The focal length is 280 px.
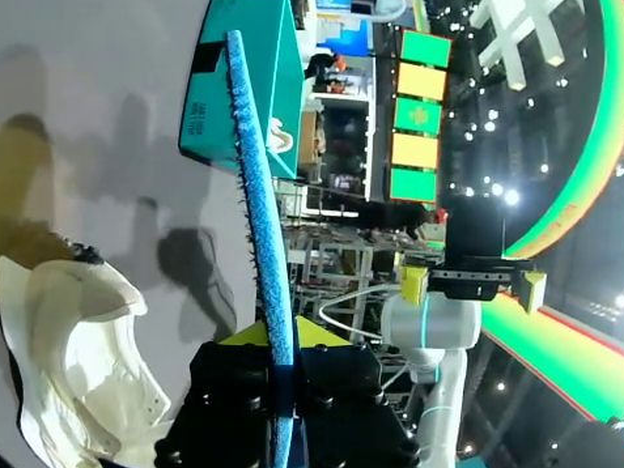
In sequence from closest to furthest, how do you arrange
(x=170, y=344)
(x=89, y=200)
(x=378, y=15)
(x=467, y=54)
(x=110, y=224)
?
1. (x=89, y=200)
2. (x=110, y=224)
3. (x=170, y=344)
4. (x=378, y=15)
5. (x=467, y=54)

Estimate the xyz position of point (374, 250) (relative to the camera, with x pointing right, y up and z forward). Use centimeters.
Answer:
(56.5, -15.0, 245.5)

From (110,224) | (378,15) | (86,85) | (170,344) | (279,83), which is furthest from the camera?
(378,15)

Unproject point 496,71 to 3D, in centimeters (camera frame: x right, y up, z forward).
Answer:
(413.7, 346.8, 428.6)

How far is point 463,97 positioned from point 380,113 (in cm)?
226.0

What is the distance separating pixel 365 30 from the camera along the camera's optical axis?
523.0 centimetres

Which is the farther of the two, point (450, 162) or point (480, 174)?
point (450, 162)

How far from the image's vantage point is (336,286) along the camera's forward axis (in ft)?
8.129

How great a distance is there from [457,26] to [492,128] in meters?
2.808

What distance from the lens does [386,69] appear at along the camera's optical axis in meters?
5.623

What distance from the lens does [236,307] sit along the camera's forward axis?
78.0 centimetres

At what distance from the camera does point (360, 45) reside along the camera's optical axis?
5.380m

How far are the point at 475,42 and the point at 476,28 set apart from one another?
38.5 cm

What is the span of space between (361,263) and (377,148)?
4.463 m

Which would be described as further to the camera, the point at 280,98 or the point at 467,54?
the point at 467,54

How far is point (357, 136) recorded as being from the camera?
592.4 cm

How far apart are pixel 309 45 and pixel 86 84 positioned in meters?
5.462

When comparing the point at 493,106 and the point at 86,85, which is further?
the point at 493,106

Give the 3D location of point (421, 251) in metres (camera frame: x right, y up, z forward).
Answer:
(0.967, -0.163, 2.305)

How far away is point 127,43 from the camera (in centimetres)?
19.8

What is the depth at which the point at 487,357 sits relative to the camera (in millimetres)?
4304

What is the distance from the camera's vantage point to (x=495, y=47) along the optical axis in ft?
12.243

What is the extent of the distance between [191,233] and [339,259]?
2.208 m
